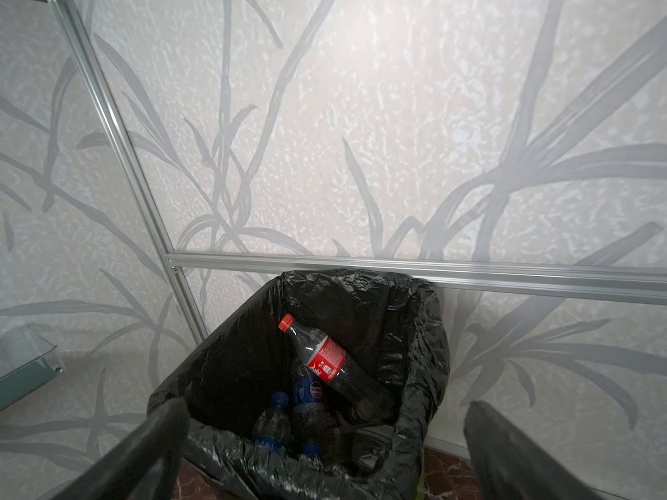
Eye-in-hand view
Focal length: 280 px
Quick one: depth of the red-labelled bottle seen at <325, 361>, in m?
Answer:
About 0.480 metres
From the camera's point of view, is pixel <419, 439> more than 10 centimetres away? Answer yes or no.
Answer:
Yes
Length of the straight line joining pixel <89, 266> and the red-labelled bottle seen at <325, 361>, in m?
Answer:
About 0.575 metres
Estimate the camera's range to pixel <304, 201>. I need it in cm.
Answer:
About 53.2 centimetres
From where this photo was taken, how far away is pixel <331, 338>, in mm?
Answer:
About 526 millimetres
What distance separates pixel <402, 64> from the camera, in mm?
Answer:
About 379 millimetres
